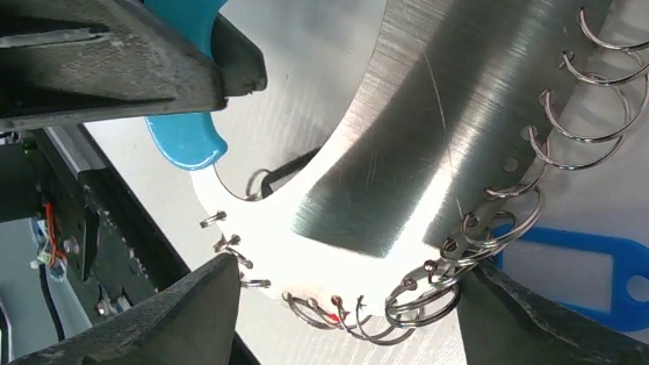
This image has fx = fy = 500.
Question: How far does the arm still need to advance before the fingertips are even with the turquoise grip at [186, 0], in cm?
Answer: 4.9 centimetres

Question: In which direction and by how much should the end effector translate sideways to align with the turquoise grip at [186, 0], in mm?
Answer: left by 44 millimetres

